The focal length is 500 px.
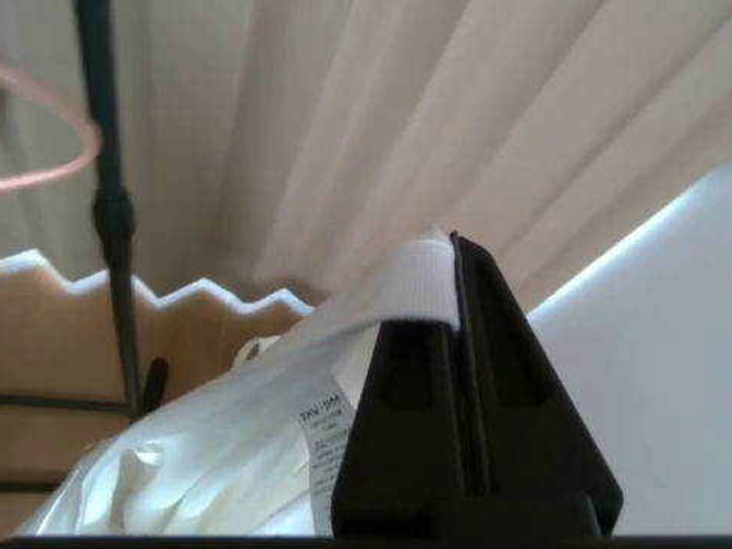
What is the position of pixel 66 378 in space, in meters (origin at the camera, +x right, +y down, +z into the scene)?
(-0.658, 0.231, 1.145)

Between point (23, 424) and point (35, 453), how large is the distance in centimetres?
6.8

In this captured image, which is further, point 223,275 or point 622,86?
point 223,275

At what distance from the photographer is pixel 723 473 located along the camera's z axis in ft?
2.819

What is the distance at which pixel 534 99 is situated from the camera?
32.02 inches

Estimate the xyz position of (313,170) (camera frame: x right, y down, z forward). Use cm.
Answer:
(-9.9, -20.4, 98.1)

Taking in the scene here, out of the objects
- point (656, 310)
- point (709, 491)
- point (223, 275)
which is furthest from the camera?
point (223, 275)

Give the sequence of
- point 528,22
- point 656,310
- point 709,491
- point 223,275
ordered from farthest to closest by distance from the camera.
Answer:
point 223,275 → point 656,310 → point 709,491 → point 528,22

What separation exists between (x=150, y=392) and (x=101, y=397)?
0.102 meters

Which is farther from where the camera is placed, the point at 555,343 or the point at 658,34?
the point at 555,343

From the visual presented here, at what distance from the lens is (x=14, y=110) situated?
0.841 metres

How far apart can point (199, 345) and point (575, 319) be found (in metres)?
0.984

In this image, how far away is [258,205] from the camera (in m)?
1.071

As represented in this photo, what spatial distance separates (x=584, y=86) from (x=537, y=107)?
0.081 meters

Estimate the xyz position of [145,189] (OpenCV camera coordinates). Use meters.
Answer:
(-0.425, -0.165, 1.001)

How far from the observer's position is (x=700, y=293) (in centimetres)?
95.6

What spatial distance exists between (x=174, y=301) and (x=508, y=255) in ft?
2.826

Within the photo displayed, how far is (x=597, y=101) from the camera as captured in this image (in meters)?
0.812

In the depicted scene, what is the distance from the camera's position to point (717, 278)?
3.047ft

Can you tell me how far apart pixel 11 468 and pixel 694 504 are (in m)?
1.345

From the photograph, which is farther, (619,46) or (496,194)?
(496,194)

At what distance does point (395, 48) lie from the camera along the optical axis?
755mm

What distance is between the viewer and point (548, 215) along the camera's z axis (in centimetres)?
107.4
